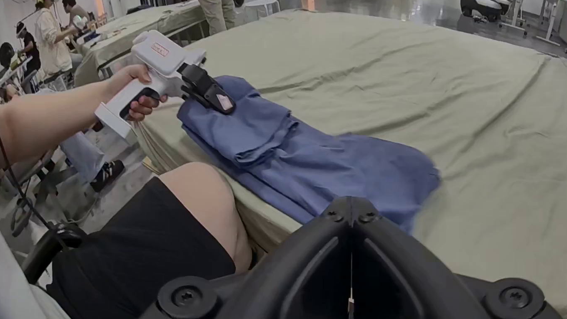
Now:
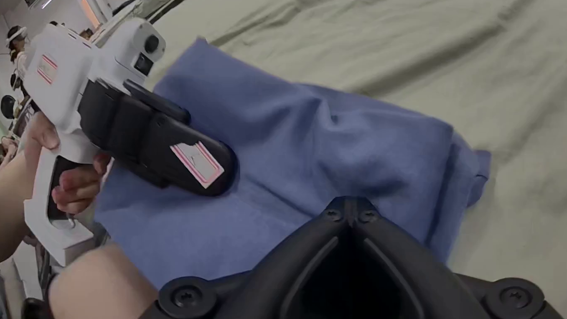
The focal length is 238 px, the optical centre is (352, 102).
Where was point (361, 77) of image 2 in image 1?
[353, 128]
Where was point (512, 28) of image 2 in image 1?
[433, 115]
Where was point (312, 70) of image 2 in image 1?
[330, 121]
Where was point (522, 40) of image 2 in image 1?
[436, 122]
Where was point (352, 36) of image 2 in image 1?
[350, 108]
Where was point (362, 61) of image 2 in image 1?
[354, 121]
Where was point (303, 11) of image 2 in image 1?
[324, 85]
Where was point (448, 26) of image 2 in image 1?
[399, 110]
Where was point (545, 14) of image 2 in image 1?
[460, 107]
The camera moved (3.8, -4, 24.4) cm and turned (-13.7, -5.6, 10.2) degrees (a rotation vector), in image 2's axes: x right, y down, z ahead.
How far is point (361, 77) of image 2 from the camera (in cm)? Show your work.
Same point in image 1: (353, 128)
Lens distortion: small
Corrected for the turn = (353, 128) rotated by (13.7, 5.6, -10.2) degrees = (376, 68)
Parallax in x = 376 - 361 = 15 px
Pixels from centre = 376 - 352 = 24 px
Depth = (focal length * move right - pixels from centre * move ahead) / parallax = (238 * 3.8 - 24 * 24.4) / 15 = (904.4 - 585.6) / 15 = 318.8 / 15 = 21.3 cm
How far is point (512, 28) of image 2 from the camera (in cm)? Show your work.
Same point in image 1: (433, 115)
Lens distortion: too large to triangulate
Depth: about 21.3 cm
